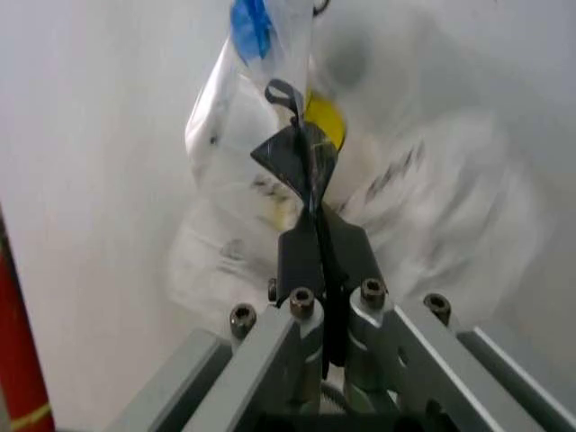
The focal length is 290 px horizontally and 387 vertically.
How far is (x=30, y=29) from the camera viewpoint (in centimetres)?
58.3

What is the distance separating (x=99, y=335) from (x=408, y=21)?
0.720 meters

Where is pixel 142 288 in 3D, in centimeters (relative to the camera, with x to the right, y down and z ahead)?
(-27.4, 10.2, 55.7)

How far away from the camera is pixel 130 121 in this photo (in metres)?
0.514

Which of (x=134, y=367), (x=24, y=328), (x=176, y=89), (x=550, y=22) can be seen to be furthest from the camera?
(x=24, y=328)

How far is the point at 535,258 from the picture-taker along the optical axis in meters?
0.308

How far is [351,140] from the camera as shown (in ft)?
1.062

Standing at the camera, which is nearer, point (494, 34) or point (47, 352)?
point (494, 34)

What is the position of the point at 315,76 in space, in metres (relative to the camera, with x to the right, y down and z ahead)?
(0.035, -0.124, 0.344)

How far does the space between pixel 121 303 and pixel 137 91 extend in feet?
1.042

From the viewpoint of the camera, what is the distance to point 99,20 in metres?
0.510

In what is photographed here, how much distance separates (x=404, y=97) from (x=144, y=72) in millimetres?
416

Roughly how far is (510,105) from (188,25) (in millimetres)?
428

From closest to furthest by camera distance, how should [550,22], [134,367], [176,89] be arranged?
[550,22] < [176,89] < [134,367]

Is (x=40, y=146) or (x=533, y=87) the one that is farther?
(x=40, y=146)

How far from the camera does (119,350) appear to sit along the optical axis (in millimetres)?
611

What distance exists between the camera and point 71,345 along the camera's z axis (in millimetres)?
678

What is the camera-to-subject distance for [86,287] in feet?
2.055

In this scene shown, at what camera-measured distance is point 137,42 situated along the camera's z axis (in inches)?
19.08

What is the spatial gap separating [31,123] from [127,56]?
31.3cm

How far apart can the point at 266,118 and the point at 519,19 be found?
0.917ft

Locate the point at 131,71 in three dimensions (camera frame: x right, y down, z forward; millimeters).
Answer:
(-264, -188, 497)
